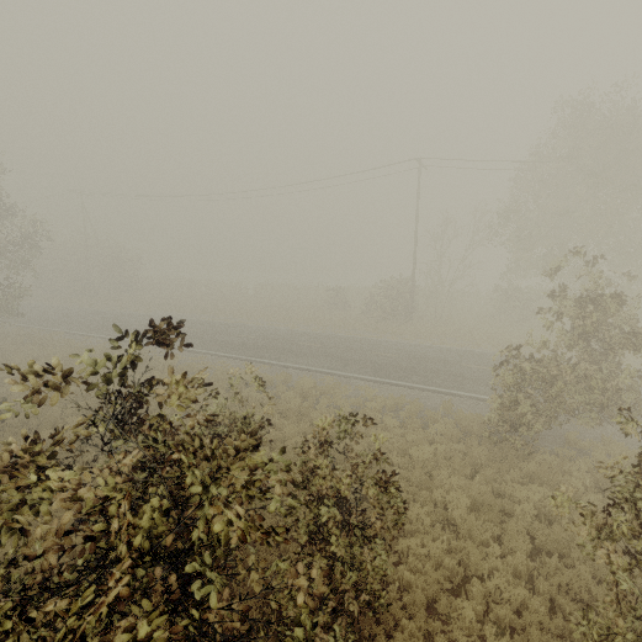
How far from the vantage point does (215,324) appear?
31.1 m

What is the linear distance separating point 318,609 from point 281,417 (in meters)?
9.32

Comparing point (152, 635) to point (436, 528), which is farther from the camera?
point (436, 528)

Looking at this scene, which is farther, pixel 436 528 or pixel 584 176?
pixel 584 176

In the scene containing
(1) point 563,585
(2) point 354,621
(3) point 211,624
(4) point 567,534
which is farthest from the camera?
(4) point 567,534

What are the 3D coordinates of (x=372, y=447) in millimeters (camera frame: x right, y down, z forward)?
(1734, 4252, 12786)

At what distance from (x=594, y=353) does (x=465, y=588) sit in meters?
8.68

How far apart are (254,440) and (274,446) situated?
377 inches

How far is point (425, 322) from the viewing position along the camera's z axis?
29525mm

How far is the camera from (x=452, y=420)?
1375cm

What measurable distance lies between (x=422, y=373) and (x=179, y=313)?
2595 centimetres

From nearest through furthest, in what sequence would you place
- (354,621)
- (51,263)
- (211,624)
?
1. (211,624)
2. (354,621)
3. (51,263)

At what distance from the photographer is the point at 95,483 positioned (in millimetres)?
11217

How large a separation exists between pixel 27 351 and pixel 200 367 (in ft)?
37.7

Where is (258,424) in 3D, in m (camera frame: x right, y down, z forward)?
(-1.17, 1.98, 7.39)

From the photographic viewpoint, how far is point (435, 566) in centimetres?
797

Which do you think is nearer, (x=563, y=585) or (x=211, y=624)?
(x=211, y=624)

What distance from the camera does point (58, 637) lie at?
243 cm

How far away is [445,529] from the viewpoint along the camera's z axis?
30.3 feet

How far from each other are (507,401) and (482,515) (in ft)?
11.0

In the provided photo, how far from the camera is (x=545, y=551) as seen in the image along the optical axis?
842 cm
